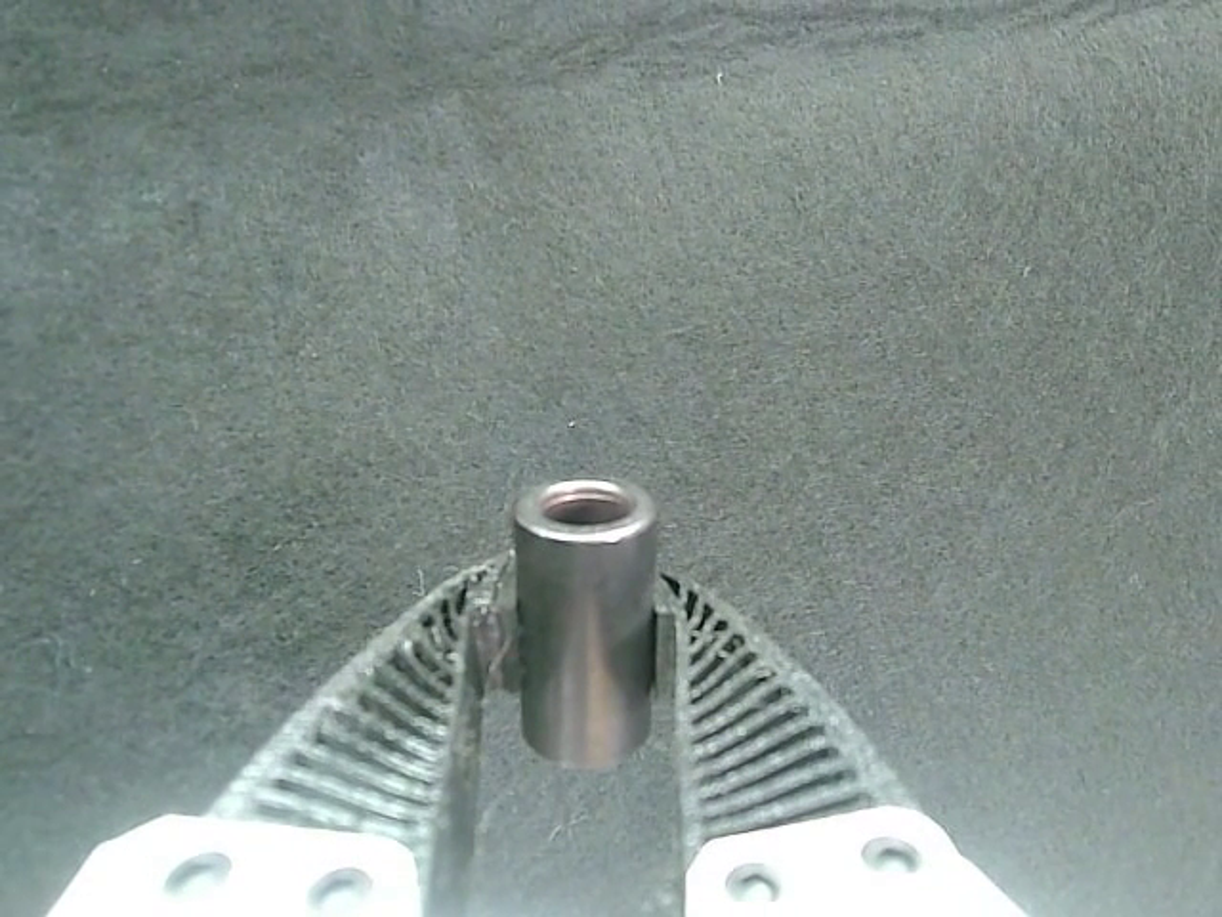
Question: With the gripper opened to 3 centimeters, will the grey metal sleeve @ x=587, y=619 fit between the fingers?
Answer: Yes.

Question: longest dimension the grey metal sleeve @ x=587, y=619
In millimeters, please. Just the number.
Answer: 41

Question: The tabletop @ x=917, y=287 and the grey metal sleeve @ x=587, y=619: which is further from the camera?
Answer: tabletop

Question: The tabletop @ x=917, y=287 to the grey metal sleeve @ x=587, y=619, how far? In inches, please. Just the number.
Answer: 6.6

